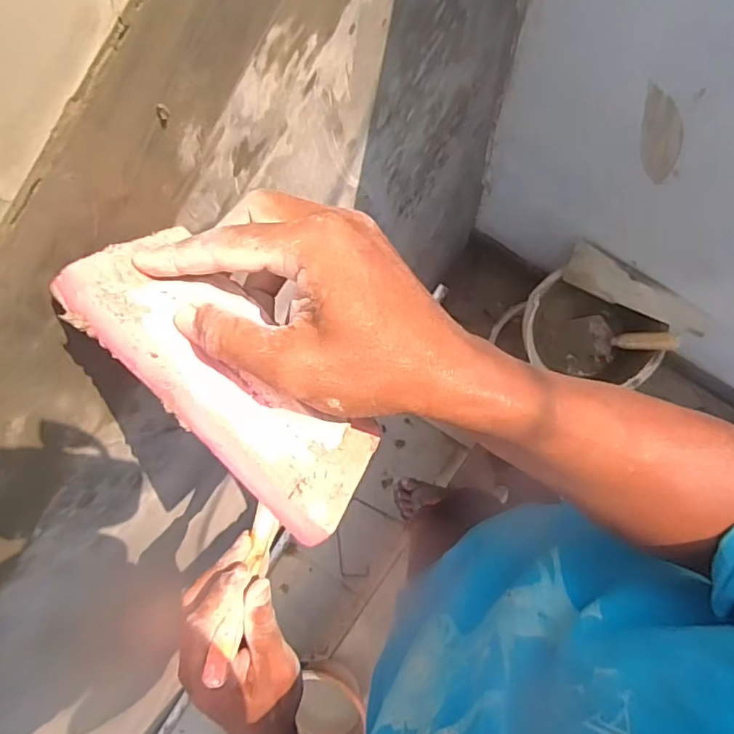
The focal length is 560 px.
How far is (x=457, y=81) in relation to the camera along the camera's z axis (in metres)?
0.60

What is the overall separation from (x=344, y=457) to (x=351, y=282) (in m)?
0.10

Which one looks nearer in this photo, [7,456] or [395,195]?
[7,456]

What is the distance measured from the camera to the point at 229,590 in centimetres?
34.4

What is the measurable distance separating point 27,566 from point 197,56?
0.33 m

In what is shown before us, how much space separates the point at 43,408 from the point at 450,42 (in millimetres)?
462

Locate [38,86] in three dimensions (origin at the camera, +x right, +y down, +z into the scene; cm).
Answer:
(-11.3, -9.6, 19.1)

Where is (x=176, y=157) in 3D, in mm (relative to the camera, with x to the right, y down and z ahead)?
(-88, -98, 260)

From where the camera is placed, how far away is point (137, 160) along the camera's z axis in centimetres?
23.8

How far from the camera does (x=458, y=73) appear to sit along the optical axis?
1.938 feet

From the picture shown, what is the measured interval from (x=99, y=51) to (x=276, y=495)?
174mm

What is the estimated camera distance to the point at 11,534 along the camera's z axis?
1.049 feet

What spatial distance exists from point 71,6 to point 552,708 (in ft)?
1.08

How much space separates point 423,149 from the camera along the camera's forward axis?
0.64m

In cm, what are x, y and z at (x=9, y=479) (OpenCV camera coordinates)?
(-18.4, 5.8, 28.8)

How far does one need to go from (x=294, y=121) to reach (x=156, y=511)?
389 mm

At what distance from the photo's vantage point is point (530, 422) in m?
0.24

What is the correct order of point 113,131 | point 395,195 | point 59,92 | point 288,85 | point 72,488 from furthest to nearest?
point 395,195
point 72,488
point 288,85
point 113,131
point 59,92

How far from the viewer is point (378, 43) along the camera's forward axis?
15.01 inches

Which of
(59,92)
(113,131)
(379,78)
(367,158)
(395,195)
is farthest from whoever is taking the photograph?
(395,195)

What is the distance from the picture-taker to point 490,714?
259mm

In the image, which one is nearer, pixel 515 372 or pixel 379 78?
pixel 515 372

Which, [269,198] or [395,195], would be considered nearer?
[269,198]
